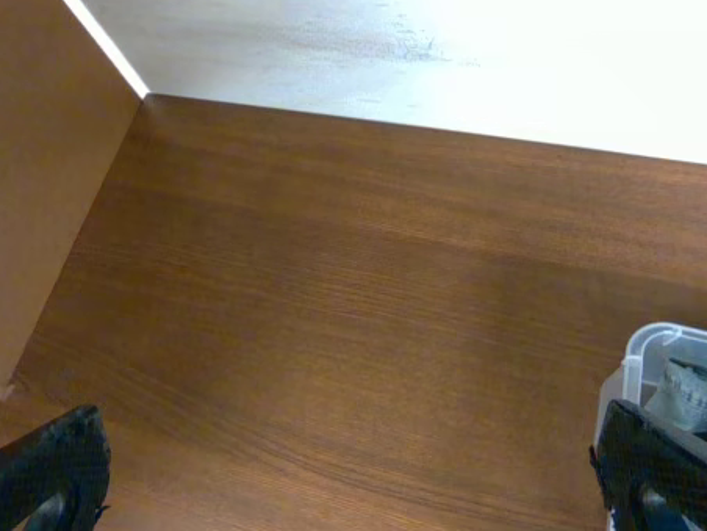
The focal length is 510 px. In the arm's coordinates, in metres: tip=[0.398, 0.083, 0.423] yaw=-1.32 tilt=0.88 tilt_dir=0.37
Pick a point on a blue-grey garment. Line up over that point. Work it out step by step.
Blue-grey garment: at (703, 400)
Spot straight below the gripper: (419, 464)
Error right in the picture ~ 0.220 m
Error up in the picture ~ 0.046 m
Picture right, in the arm's axes = (cos(yaw), sin(yaw)) = (cos(-1.32), sin(-1.32)) = (0.248, -0.969)
Picture up, in the arm's axes = (-sin(yaw), cos(yaw)) = (0.969, 0.248)
Move = error right * picture right + error up * picture up = 0.220 * (0.248, -0.969) + 0.046 * (0.969, 0.248) = (0.099, -0.202) m
New position = tip + move = (0.398, 0.083) + (0.099, -0.202) = (0.497, -0.119) m
Distance to move = sqrt(0.099**2 + (-0.202)**2) = 0.225 m
Already lined up (within 0.02 m)? 0.225 >= 0.02, so no
